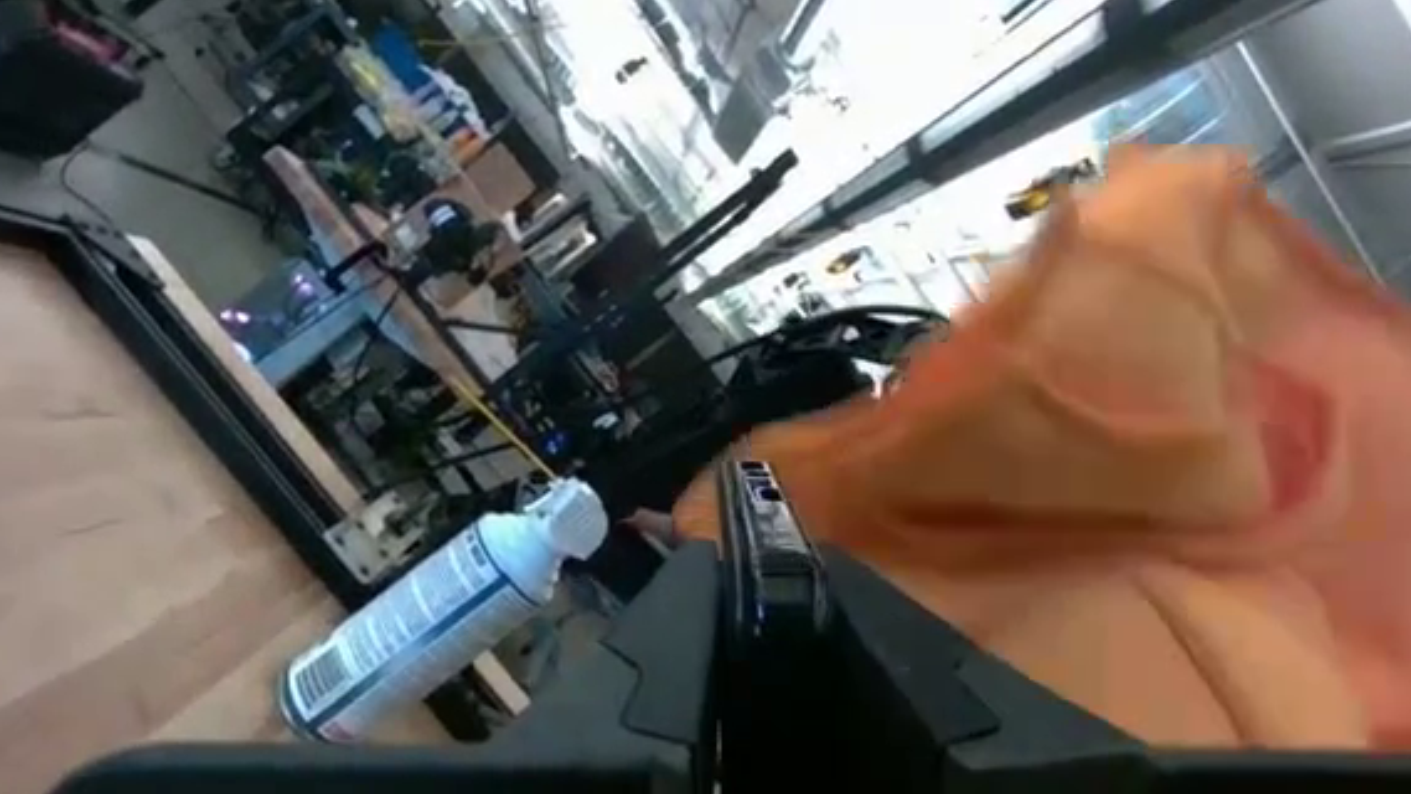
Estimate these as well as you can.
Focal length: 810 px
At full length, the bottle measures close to 22.0 cm.
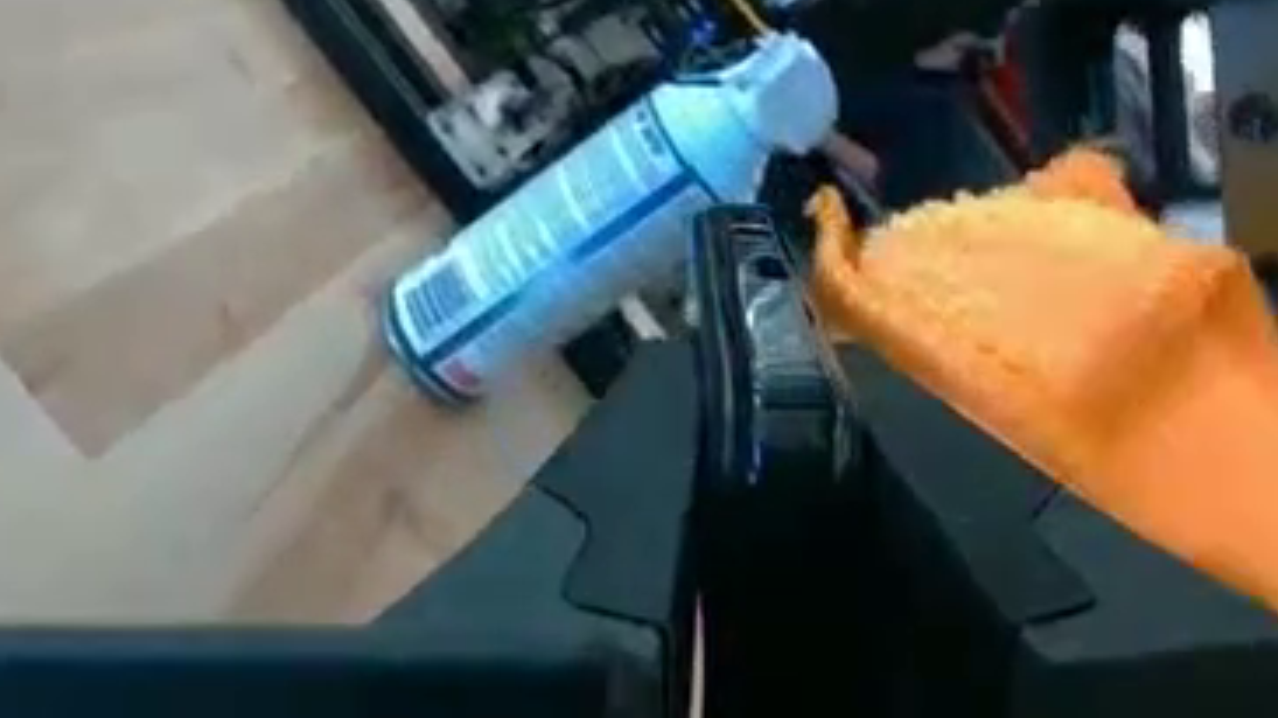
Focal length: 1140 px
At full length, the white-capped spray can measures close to 21.9 cm.
